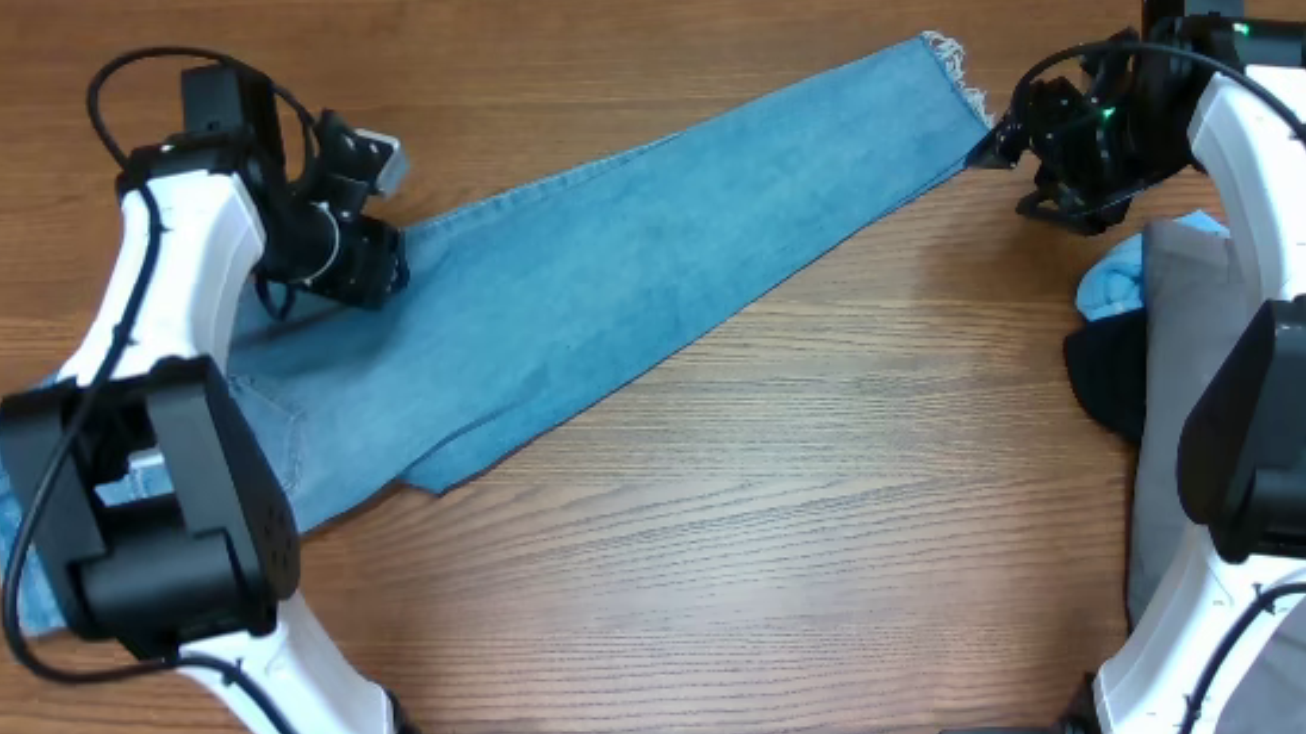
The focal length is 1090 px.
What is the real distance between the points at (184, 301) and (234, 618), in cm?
15.2
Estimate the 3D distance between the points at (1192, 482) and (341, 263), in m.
0.578
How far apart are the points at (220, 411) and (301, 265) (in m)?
0.304
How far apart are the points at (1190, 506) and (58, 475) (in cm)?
53.4
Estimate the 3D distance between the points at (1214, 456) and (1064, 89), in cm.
34.9
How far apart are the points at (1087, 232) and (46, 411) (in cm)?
68.9
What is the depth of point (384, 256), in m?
0.817
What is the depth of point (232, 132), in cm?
64.2
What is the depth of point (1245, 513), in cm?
52.2
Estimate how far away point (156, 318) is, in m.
0.510
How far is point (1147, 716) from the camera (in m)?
0.644
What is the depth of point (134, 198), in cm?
59.6
